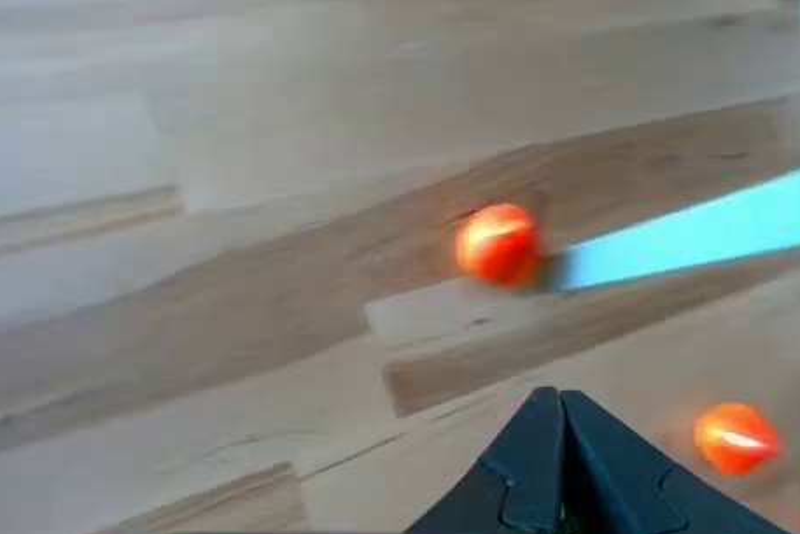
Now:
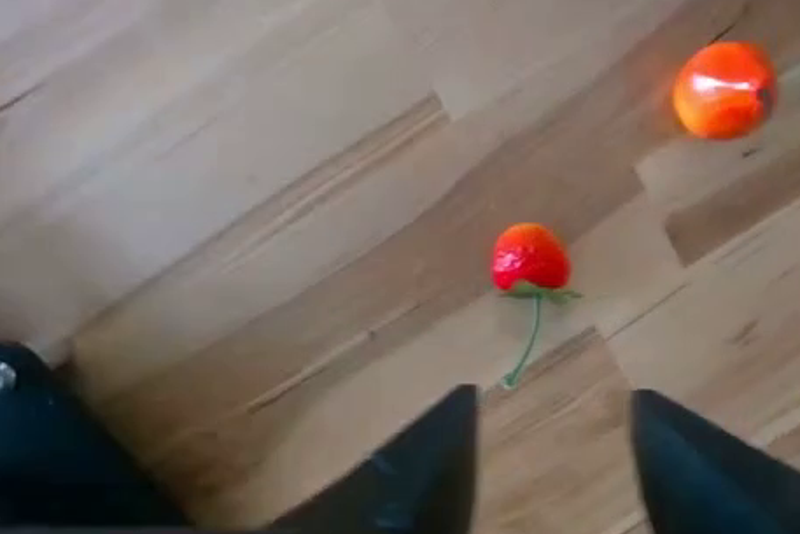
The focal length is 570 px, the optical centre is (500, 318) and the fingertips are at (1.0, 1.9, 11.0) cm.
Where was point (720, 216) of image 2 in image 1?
[441, 375]
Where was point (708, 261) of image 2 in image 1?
[423, 417]
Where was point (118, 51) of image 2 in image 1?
out of view
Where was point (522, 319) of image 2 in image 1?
[206, 437]
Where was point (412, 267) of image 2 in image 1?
[87, 351]
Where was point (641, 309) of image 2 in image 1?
[346, 452]
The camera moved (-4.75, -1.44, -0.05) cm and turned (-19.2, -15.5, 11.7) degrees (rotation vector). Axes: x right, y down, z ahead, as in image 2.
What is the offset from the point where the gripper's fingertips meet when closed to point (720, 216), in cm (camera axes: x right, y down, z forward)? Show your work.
Match in image 1: (441, 375)
Lens distortion: small
Corrected for the turn = (441, 375) rotated by (19.2, 15.5, -11.7) degrees = (590, 176)
Parallax in x = 590 - 720 = -130 px
Pixels from centre = 590 - 500 = 90 px
Depth = (focal length · move right - pixels from centre · move ahead) / parallax = (570 · (-4.75) - 90 · (-0.05)) / (-130) = (-2707.5 - (-4.5)) / (-130) = -2703 / (-130) = 20.8 cm
Right of the camera = (x - centre x) · depth / focal length = (720 - 500) · 20.8 / 570 = 8.0 cm
Down from the camera = (y - centre y) · depth / focal length = (216 - 318) · 20.8 / 570 = -3.7 cm
From the fingertips = (right, down, depth) - fingertips = (8.0, -3.7, 20.8) - (1.0, 1.9, 11.0) = (7.0, -5.6, 9.8) cm
Would the fingertips close on that exact spot? no
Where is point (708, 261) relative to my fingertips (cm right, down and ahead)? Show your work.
Match in image 1: (423, 417)
Lens distortion: small
Corrected for the turn = (423, 417) rotated by (19.2, 15.5, -11.7) degrees = (580, 222)
Parallax in x = 580 - 708 = -128 px
Pixels from centre = 580 - 500 = 80 px
Depth = (focal length · move right - pixels from centre · move ahead) / parallax = (570 · (-4.75) - 80 · (-0.05)) / (-128) = (-2707.5 - (-4)) / (-128) = -2703.5 / (-128) = 21.1 cm
Right of the camera = (x - centre x) · depth / focal length = (708 - 500) · 21.1 / 570 = 7.7 cm
Down from the camera = (y - centre y) · depth / focal length = (261 - 318) · 21.1 / 570 = -2.1 cm
From the fingertips = (right, down, depth) - fingertips = (7.7, -2.1, 21.1) - (1.0, 1.9, 11.0) = (6.7, -4.0, 10.1) cm
Would the fingertips close on that exact spot? no
